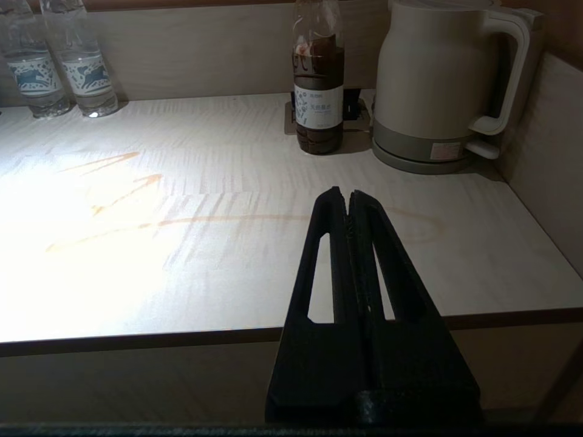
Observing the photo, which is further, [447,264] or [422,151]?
[422,151]

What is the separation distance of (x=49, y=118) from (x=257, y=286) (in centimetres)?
57.3

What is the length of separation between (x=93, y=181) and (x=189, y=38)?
313 mm

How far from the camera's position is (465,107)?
1.432ft

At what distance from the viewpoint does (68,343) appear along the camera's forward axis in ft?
1.116

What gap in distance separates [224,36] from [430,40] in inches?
15.69

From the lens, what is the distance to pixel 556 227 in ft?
1.254

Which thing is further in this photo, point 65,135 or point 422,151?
point 65,135

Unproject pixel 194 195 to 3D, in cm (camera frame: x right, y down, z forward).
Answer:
(-11.7, -2.8, 48.9)

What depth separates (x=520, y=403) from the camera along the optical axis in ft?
1.352

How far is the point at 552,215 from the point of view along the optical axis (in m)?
0.385

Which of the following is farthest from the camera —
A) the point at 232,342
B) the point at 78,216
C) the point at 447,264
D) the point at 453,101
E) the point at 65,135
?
the point at 65,135

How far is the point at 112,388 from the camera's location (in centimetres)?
37.7

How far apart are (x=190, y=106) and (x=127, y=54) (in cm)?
13.5

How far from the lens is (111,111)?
713 millimetres

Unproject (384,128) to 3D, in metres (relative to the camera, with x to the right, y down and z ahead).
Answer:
(0.120, -0.116, 0.503)

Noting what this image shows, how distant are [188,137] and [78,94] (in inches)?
8.86

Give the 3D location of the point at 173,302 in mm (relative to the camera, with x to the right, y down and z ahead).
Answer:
(-105, 75, 359)

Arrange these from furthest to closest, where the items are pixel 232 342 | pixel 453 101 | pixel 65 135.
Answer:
pixel 65 135 → pixel 453 101 → pixel 232 342

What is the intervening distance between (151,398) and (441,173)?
411mm

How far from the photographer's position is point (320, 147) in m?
0.541

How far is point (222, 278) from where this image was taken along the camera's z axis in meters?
0.377
